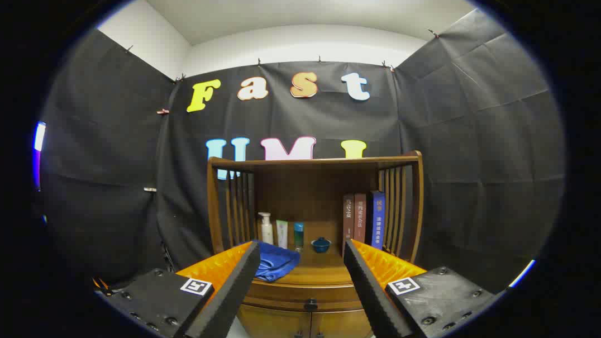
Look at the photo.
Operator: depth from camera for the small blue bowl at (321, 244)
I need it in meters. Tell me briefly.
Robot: From the lens, the small blue bowl at (321, 244) is about 0.616 m away.
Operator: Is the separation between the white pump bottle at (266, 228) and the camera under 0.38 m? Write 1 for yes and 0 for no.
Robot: 0
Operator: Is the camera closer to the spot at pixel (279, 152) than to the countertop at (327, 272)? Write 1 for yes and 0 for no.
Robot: 0
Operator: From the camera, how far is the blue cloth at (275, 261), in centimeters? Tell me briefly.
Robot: From where the picture was taken, the blue cloth at (275, 261) is about 45.5 cm away.
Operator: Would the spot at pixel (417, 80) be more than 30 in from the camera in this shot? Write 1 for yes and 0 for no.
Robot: 1
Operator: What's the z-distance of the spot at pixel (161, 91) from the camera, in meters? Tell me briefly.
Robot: The camera is separated from the spot at pixel (161, 91) by 1.075 m.
